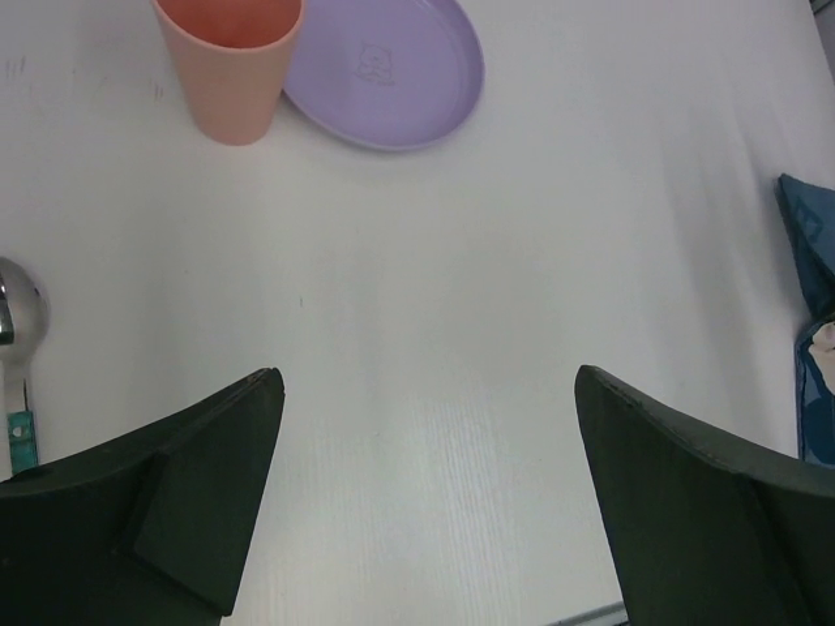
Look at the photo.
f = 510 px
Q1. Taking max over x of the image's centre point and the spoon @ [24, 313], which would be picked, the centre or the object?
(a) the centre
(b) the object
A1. (a) the centre

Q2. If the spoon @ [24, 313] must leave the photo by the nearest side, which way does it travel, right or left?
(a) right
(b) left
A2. (b) left

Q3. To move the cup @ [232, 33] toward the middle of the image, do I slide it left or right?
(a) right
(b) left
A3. (a) right

